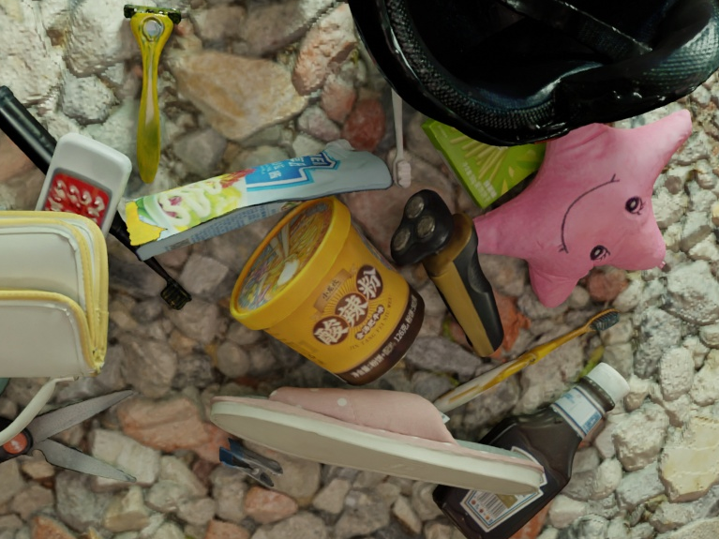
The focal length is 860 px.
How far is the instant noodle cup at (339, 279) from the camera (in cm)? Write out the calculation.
Endpoints: (261, 241), (405, 353)
Actual size ≈ 14.2 cm
Size in pixels = √((405 − 261)² + (353 − 241)²) = 182 px
Depth = focal length × actual size / size in pixels = 860 × 14.2 / 182 = 67.1 cm
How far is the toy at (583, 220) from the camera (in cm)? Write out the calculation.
Endpoints: (474, 220), (688, 137)
Actual size ≈ 18.8 cm
Size in pixels = √((688 − 474)² + (220 − 137)²) = 230 px
Depth = focal length × actual size / size in pixels = 860 × 18.8 / 230 = 70.3 cm
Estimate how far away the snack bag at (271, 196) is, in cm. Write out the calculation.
Endpoints: (128, 232), (381, 159)
Actual size ≈ 19.7 cm
Size in pixels = √((381 − 128)² + (232 − 159)²) = 263 px
Depth = focal length × actual size / size in pixels = 860 × 19.7 / 263 = 64.4 cm
